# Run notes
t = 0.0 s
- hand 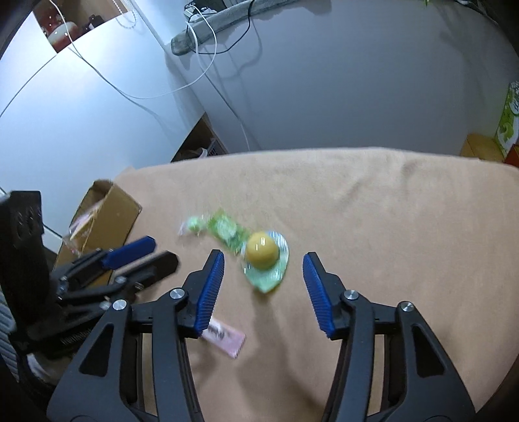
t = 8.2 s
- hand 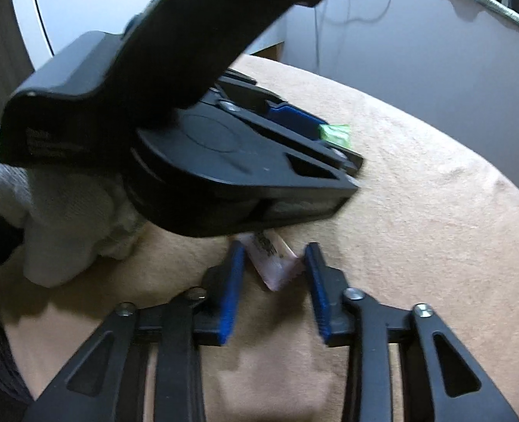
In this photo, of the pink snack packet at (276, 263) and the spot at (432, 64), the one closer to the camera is the pink snack packet at (276, 263).
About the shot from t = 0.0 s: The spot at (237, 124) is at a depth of 70 cm.
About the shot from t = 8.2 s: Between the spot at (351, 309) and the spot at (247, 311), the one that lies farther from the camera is the spot at (247, 311).
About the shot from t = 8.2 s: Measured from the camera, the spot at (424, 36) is 33 cm away.
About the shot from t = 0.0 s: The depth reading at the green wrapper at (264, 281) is 15 cm.
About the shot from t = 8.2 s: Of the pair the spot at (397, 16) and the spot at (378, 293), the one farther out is the spot at (397, 16).
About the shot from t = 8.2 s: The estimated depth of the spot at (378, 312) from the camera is 6 cm.
